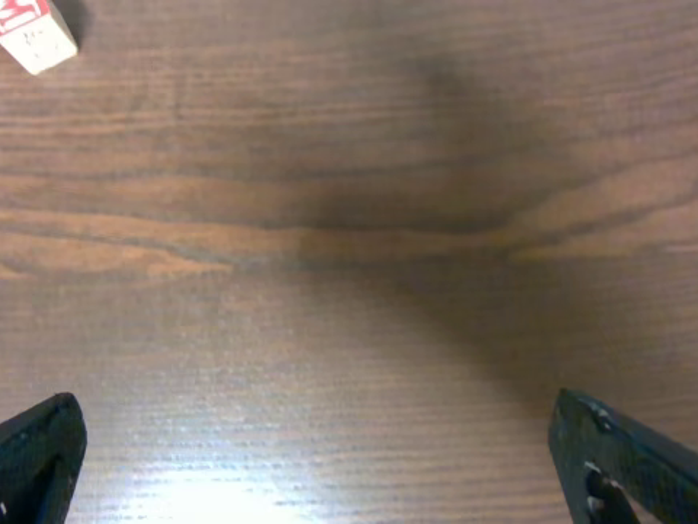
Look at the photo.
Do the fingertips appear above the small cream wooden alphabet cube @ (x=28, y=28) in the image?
No.
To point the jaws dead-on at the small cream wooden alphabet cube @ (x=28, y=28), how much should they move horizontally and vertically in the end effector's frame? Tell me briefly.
It's 142 millimetres to the left and 80 millimetres up.
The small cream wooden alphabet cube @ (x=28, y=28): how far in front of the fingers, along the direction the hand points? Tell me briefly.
The small cream wooden alphabet cube @ (x=28, y=28) is 191 millimetres ahead.
